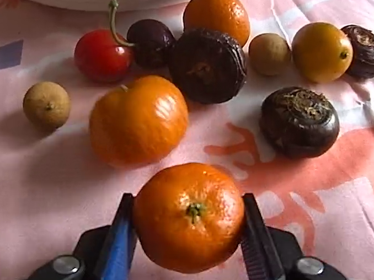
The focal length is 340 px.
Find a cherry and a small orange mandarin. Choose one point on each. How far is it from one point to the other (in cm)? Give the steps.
Cherry: at (102, 56), depth: about 17.4 cm
Small orange mandarin: at (189, 215), depth: about 9.9 cm
Difference across the image: about 7.6 cm
Depth difference = 17.4 - 9.9 = 7.5 cm
Distance = sqrt(difference across the image^2 + depth difference^2) = sqrt(7.6^2 + 7.5^2) = 10.7 cm
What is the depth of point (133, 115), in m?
0.14
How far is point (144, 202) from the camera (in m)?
0.10
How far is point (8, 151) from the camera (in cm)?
16.0
